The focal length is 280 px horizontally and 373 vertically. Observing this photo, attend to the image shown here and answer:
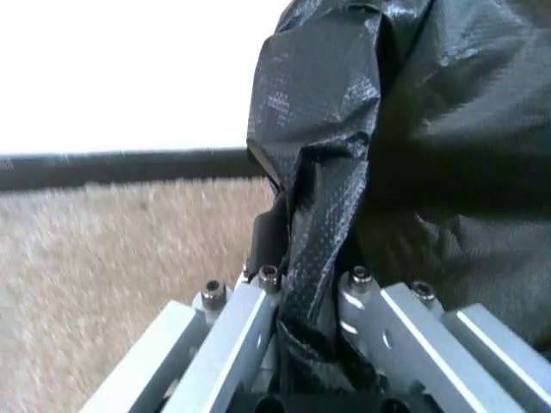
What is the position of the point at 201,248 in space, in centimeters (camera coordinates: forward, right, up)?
(41.0, -10.5, -4.2)

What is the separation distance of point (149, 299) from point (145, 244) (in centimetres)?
6.1

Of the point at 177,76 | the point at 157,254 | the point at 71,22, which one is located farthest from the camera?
the point at 157,254

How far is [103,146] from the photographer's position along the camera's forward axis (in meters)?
0.36

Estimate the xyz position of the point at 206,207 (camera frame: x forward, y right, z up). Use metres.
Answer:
(0.435, -0.105, 0.003)

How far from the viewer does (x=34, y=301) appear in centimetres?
33.6

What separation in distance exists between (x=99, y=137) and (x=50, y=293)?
158 millimetres

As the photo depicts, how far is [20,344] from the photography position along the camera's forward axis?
31.5 centimetres

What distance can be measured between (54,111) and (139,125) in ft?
0.29

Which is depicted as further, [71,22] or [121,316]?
[121,316]

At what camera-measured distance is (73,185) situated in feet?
1.30

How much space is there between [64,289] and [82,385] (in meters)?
0.09

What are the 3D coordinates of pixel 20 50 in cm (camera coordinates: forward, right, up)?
(26.3, -24.1, 11.4)

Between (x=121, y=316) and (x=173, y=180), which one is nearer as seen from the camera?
(x=121, y=316)

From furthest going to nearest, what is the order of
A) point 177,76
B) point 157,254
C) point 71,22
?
point 157,254
point 177,76
point 71,22

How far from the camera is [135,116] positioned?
13.45 inches

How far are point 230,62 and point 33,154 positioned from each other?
26.7 centimetres

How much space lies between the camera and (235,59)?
1.032 feet

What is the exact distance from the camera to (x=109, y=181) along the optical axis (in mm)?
407

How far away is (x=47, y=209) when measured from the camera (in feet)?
1.25

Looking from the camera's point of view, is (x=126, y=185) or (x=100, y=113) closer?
(x=100, y=113)

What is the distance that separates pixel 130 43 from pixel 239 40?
11.1 cm

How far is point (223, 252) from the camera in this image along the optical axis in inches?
16.34
